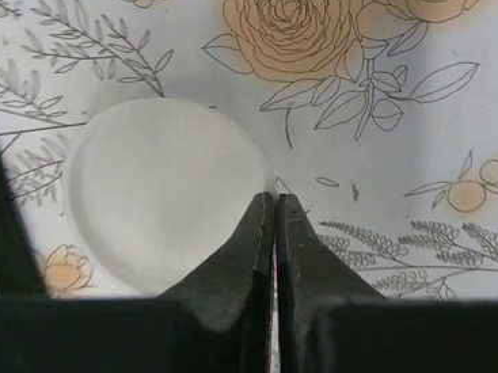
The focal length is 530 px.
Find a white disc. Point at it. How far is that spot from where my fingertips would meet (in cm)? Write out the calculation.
Where the fingertips would meet: at (273, 210), depth ~ 14.9 cm
White disc: at (163, 194), depth ~ 16.5 cm
Ahead = object depth - fingertip depth = 16.5 - 14.9 = 1.6 cm
Right of the fingertips ~ -3.4 cm
Down from the fingertips ~ -0.3 cm
Total distance = sqrt(ahead**2 + right**2 + down**2) = sqrt(1.6**2 + (-3.4)**2 + (-0.3)**2) = 3.8 cm
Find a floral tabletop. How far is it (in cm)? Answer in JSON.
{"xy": [491, 82], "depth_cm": 15.3}
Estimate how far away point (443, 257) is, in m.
0.17
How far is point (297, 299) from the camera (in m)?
0.08
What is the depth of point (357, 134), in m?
0.16
